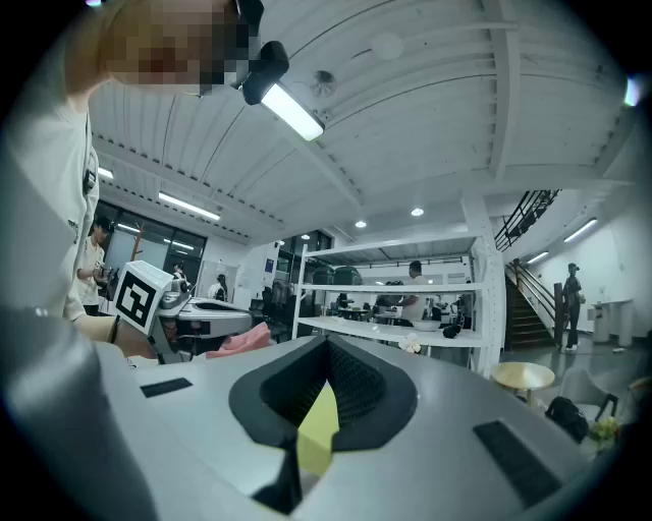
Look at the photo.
From where this photo was taken, how far away is pixel (242,219)? Roughly is fine.
~3.5 m
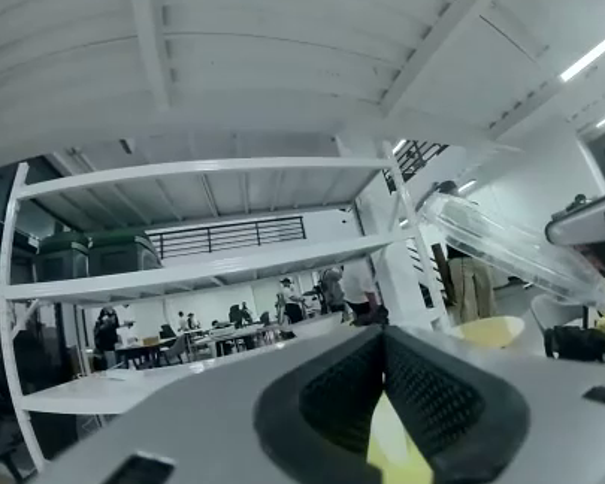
From where this photo was taken, how far away is pixel (543,94)? Roughly is fine.
~1.4 m
